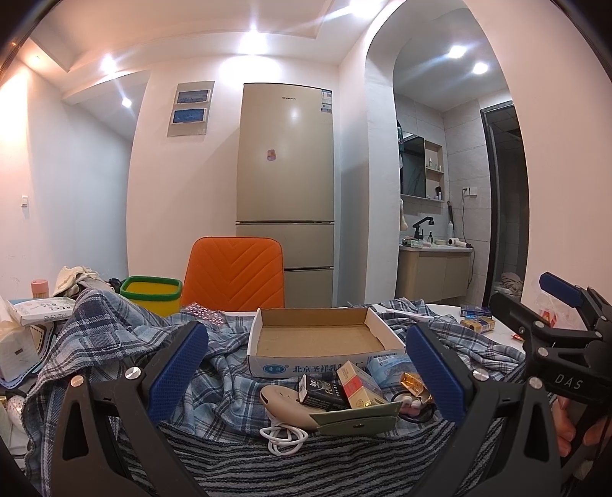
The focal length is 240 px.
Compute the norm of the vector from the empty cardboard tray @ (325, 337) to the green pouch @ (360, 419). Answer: Around 297 millimetres, point to point.
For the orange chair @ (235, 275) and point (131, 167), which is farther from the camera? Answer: Farther: point (131, 167)
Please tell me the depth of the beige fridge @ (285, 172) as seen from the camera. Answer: Its depth is about 1168 millimetres.
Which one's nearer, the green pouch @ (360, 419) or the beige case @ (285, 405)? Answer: The green pouch.
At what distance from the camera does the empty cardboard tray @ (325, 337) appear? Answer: 442 millimetres from the camera.
